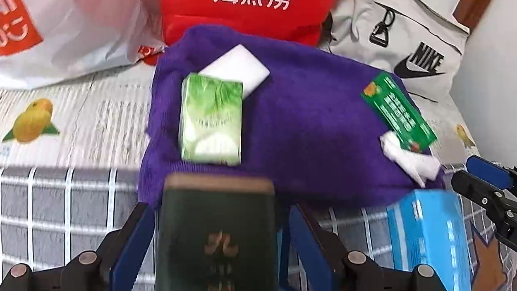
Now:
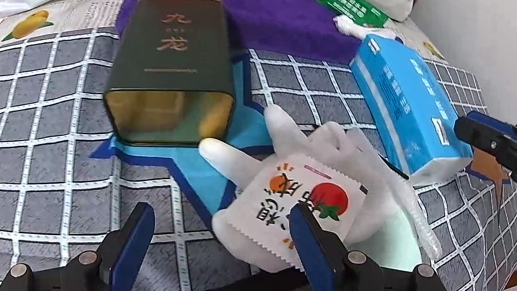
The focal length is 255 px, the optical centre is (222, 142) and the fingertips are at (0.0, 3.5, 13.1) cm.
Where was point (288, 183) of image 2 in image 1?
out of view
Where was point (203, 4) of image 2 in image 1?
[249, 201]
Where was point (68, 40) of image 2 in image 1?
[83, 190]
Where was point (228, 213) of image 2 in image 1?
out of view
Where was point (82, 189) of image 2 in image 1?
out of view
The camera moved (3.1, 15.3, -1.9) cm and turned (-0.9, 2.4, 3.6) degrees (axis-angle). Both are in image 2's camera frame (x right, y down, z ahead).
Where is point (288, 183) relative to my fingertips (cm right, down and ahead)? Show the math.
Same point in image 1: out of view, so can't triangulate
Estimated depth ≈ 14.2 cm
Right of the camera ≈ 3.9 cm
Down from the camera ≈ 2.4 cm
Offset = (right, down, depth) - fingertips = (3.9, 2.4, 14.2) - (0.0, 3.5, 13.1) = (3.9, -1.1, 1.1) cm
Between the fingers? maybe
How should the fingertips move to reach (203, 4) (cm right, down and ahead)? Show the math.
Same point in image 1: (249, 201)
Lens distortion: too large to triangulate
Estimated depth ≈ 18.7 cm
Right of the camera ≈ -1.5 cm
Down from the camera ≈ -11.3 cm
Offset = (right, down, depth) - fingertips = (-1.5, -11.3, 18.7) - (0.0, 3.5, 13.1) = (-1.5, -14.8, 5.6) cm
Between the fingers? no
